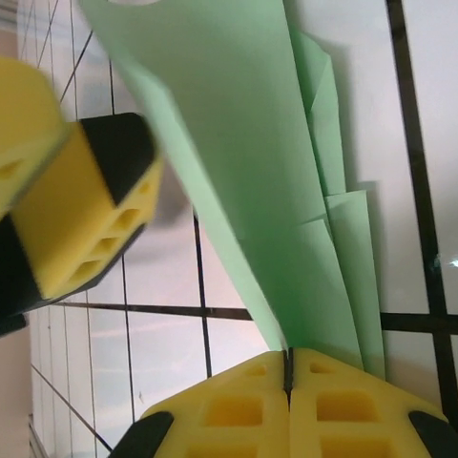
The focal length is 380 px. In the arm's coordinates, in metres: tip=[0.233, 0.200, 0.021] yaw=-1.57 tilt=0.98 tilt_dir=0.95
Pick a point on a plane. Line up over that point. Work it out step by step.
Plane: at (263, 172)
Spot straight below the gripper: (326, 361)
Offset right in the picture ≈ -0.009 m
Offset up in the picture ≈ 0.052 m
Picture right, in the arm's axes = (cos(yaw), sin(yaw)) = (cos(-1.57), sin(-1.57)) = (0.001, -1.000)
Picture up, in the arm's axes = (-sin(yaw), cos(yaw)) = (1.000, 0.001)
Move = offset right · picture right + offset up · picture up = -0.009 · (0.001, -1.000) + 0.052 · (1.000, 0.001) = (0.052, 0.009) m
Goal = tip + move = (0.233, 0.200) + (0.052, 0.009) = (0.285, 0.209) m
Distance to move = √(0.052² + 0.009²) = 0.053 m
Lined up before moving (within 0.02 m)? 0.053 ≥ 0.02, so no
